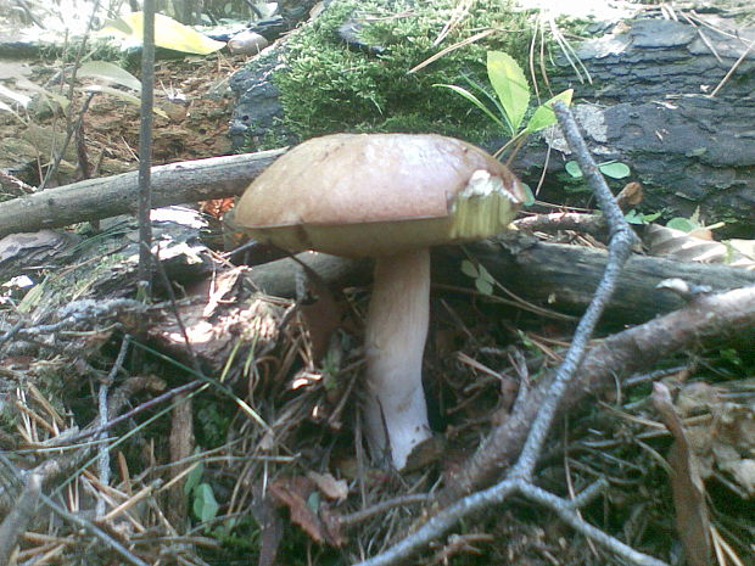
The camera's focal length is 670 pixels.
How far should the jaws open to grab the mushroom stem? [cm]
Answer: 2.2 cm
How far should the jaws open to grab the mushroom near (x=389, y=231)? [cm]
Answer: 9.7 cm
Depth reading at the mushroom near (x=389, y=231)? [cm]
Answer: 22.8 cm
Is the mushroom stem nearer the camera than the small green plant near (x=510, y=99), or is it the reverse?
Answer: The mushroom stem
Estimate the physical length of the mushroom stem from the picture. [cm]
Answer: 8.8 cm
